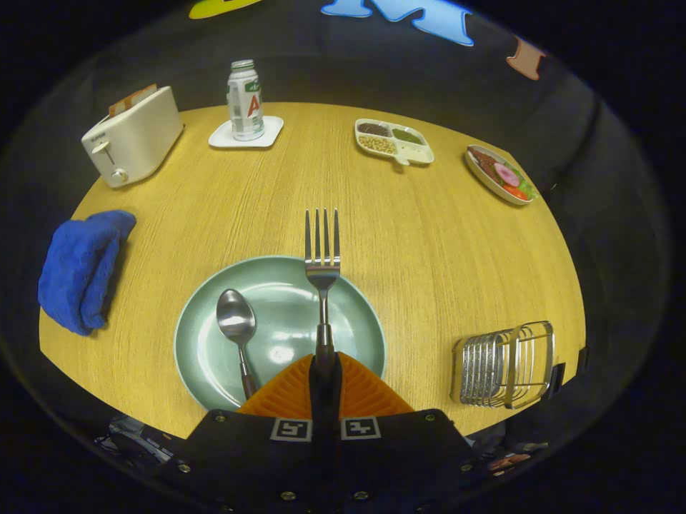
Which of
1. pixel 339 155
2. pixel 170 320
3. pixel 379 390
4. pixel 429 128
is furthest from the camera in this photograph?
pixel 429 128

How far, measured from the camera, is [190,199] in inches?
11.75

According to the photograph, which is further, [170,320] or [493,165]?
[493,165]

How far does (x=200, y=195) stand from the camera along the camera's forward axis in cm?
30.6

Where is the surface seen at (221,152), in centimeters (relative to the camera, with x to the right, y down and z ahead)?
(-23.1, -23.6, 35.5)

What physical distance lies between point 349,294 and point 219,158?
0.37 metres

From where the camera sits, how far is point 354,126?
460 millimetres

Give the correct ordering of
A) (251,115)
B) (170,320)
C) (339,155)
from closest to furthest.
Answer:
(170,320), (251,115), (339,155)

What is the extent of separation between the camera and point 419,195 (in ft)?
1.29

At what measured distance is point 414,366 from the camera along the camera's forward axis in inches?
10.15

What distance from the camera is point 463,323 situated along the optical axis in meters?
0.30

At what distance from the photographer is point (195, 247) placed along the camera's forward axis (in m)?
0.27

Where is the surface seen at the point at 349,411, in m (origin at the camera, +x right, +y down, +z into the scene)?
(0.004, 0.075, 0.076)

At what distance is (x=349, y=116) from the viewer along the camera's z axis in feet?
1.59

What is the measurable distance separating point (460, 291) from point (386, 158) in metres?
0.32

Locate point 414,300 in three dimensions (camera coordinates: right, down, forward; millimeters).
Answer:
(100, 68, 304)

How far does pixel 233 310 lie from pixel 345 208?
235 mm

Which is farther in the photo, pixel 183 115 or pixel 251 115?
pixel 183 115

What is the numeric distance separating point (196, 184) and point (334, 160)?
25.3cm

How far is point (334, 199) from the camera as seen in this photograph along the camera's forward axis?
352 millimetres

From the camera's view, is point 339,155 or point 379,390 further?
point 339,155

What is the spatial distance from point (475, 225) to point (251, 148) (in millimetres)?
470

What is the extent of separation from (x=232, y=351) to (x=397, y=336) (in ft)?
0.65
